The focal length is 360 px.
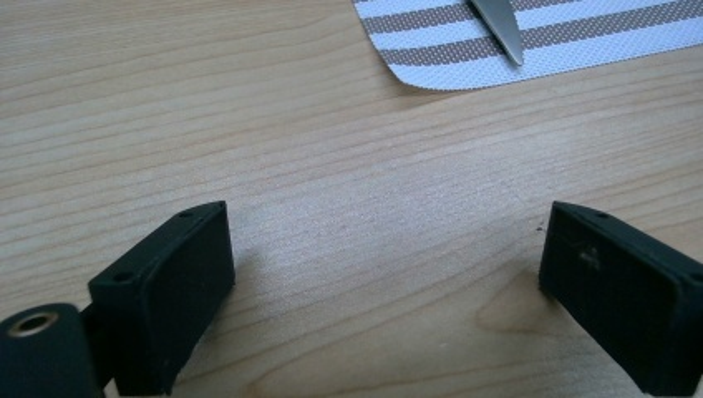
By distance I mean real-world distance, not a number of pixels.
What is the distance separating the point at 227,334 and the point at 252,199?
40 millimetres

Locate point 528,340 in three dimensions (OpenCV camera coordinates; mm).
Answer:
(47, 38, 95)

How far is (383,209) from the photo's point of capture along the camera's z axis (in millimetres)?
112

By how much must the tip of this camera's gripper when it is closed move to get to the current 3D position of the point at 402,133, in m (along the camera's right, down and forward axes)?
(0.008, -0.030, 0.012)

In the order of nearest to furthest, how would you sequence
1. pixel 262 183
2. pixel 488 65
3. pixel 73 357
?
pixel 73 357
pixel 262 183
pixel 488 65

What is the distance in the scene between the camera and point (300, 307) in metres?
0.099

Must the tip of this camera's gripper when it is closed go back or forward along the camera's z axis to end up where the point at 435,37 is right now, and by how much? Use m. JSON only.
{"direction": "forward", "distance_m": 0.032}

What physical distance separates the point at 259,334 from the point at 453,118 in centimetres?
9.5

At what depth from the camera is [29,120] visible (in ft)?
0.415

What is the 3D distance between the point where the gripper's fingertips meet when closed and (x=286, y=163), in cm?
3.8

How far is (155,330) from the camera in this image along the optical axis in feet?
0.200

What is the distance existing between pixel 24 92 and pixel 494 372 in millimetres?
183

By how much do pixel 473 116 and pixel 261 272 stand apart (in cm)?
9.0

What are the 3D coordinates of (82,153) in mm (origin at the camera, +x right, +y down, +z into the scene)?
(-91, -16, 121)

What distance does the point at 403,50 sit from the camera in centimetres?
14.2

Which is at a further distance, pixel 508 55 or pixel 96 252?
pixel 508 55

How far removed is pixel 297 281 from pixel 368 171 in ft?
0.137

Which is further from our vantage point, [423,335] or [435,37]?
[435,37]

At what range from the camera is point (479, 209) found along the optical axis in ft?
0.369

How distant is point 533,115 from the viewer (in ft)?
0.425

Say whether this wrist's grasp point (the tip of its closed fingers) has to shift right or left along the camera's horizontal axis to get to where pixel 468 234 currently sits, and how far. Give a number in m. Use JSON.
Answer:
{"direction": "right", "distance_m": 0.026}

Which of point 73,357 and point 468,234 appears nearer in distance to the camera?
point 73,357

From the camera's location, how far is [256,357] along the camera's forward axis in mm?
93

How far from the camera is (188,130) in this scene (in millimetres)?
125

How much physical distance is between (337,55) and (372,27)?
0.021 meters

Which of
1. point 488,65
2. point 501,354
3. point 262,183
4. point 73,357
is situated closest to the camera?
point 73,357

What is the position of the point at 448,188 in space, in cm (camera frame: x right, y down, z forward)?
(3.1, -0.4, 11.6)
